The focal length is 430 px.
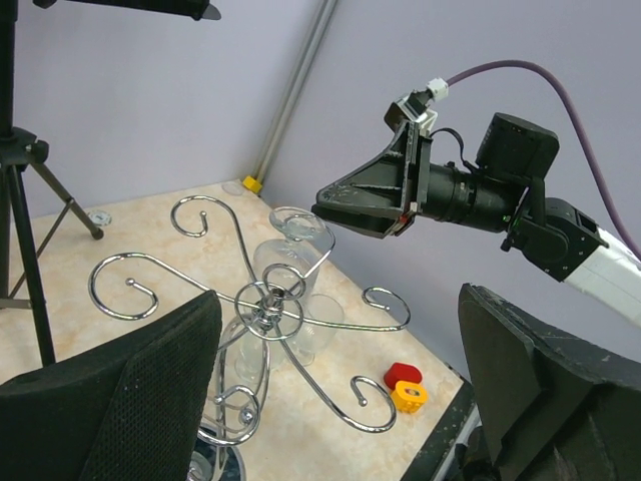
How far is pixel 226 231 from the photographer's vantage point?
3.011 ft

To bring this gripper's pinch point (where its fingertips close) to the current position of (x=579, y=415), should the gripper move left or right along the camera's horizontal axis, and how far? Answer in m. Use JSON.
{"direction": "right", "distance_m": 0.036}

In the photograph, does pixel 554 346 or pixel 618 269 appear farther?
pixel 618 269

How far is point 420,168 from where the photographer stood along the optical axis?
0.406 m

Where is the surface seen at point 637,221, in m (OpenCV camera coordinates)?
(0.515, -0.030, 0.667)

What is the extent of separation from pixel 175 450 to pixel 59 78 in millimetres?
679

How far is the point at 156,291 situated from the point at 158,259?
0.078 metres

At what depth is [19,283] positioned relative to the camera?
627 mm

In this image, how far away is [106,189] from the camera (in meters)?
0.817

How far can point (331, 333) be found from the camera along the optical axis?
30.86 inches

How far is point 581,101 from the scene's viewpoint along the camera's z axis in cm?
67.3

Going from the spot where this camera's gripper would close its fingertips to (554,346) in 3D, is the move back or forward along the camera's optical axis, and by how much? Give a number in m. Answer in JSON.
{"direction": "back", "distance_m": 0.061}

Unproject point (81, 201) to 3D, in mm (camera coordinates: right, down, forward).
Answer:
(-426, -69, 795)

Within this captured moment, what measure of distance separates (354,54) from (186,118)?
36.4 centimetres

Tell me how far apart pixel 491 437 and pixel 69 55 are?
70.9 cm

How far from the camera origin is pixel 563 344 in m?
0.090

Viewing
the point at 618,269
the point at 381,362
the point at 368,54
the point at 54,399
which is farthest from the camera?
the point at 368,54

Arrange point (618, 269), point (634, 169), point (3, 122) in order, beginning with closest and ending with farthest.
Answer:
point (618, 269) → point (3, 122) → point (634, 169)

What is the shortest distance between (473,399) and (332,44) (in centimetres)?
78.4

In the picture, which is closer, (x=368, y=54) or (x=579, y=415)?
(x=579, y=415)

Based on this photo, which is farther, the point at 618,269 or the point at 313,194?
the point at 313,194

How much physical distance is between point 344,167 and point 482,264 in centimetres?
36.9

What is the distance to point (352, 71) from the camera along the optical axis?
91.0 cm

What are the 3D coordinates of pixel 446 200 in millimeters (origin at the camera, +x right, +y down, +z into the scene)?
(121, -38, 410)

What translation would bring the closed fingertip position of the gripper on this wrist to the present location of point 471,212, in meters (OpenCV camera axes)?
(0.139, -0.046, 0.267)

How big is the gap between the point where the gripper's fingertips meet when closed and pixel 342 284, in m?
0.798

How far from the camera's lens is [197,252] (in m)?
0.838
